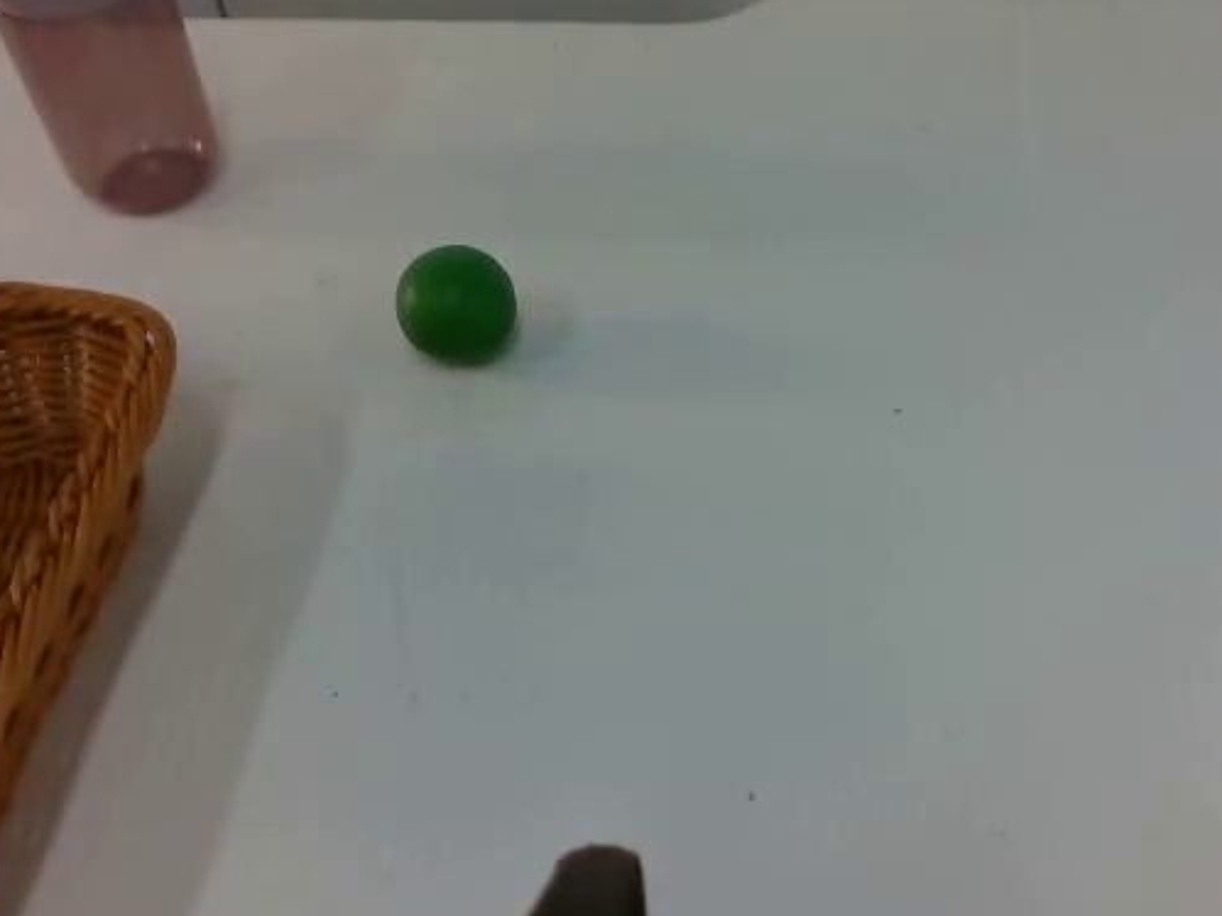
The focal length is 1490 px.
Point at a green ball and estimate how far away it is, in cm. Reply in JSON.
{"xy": [459, 307], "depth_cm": 55.1}
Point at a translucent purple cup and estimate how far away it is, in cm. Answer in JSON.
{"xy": [104, 64], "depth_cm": 59.6}
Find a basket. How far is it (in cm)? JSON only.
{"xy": [52, 410], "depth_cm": 53.4}
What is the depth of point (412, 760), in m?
0.464
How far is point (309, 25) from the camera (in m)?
0.749
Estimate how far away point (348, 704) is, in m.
0.480
